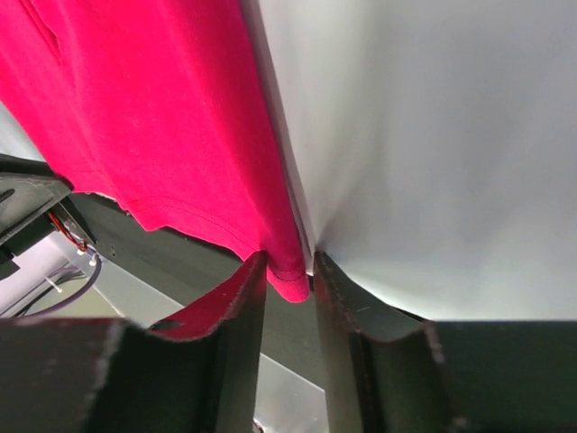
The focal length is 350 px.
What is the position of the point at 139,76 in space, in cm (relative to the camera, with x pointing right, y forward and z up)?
(-5.8, 13.1, 5.2)

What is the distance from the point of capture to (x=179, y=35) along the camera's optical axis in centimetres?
10.3

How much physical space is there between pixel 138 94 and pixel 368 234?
0.106 metres

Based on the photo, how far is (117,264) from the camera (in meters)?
0.413

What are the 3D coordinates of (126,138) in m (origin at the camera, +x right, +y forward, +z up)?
(-0.079, 0.165, 0.036)

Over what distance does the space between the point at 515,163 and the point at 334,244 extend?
0.076 metres

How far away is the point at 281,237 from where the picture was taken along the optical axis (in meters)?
0.143

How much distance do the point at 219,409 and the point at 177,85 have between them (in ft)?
0.336

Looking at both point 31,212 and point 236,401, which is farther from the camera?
point 31,212

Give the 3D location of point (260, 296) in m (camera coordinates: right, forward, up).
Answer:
(-0.011, 0.117, -0.027)

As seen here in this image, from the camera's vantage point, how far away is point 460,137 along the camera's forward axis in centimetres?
9.0

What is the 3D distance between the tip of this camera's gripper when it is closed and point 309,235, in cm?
1.2

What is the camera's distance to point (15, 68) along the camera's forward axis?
0.195m

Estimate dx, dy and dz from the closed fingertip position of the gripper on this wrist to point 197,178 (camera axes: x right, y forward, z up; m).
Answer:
(-0.040, 0.003, 0.032)

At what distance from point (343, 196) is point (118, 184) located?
0.449ft

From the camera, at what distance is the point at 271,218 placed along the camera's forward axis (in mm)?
138

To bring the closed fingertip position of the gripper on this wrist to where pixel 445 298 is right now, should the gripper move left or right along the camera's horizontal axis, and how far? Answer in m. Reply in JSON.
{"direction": "right", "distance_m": 0.058}

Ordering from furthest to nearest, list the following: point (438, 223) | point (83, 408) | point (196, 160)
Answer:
point (196, 160) → point (438, 223) → point (83, 408)

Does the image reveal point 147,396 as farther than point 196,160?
No

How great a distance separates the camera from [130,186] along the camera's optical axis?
19.5 cm

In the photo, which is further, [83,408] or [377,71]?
[377,71]

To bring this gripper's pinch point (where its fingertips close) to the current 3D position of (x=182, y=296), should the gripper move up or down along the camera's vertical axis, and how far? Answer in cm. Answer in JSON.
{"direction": "down", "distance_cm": 5.9}

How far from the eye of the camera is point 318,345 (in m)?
0.221

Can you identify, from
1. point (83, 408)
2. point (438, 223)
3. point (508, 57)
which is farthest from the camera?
point (438, 223)

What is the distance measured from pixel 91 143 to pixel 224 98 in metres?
0.109

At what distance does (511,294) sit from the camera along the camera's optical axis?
0.362 feet

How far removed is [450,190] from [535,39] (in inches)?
1.69
